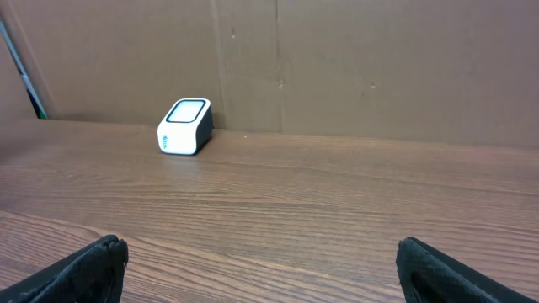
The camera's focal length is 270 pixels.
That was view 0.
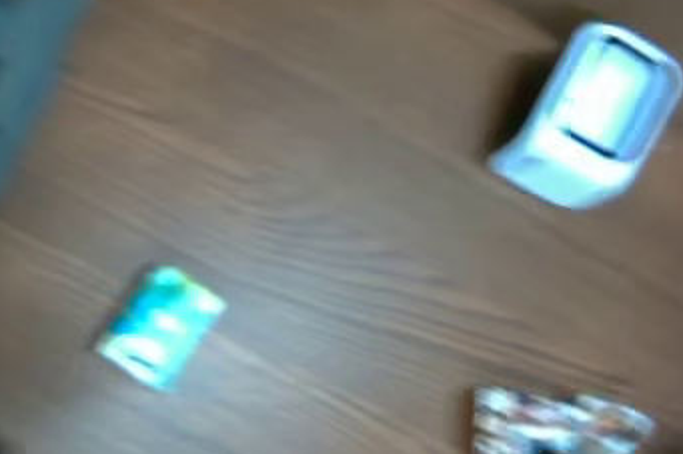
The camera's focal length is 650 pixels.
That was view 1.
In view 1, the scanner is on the right.
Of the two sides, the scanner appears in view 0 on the left.
